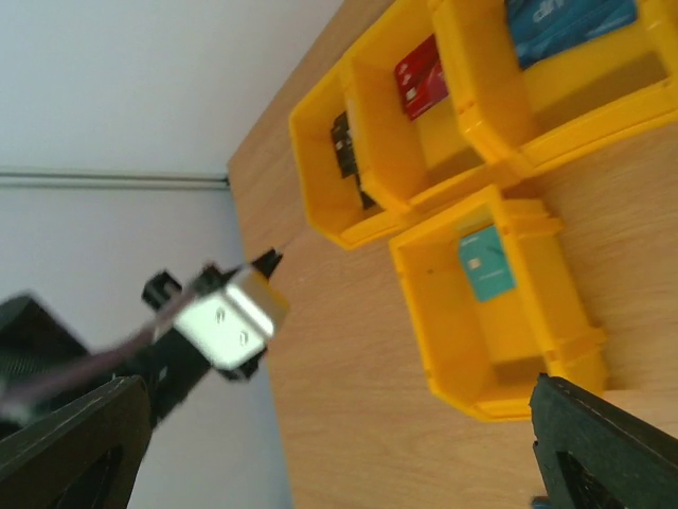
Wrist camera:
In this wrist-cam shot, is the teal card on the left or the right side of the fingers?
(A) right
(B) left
A
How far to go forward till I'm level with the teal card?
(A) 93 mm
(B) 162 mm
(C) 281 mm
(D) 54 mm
C
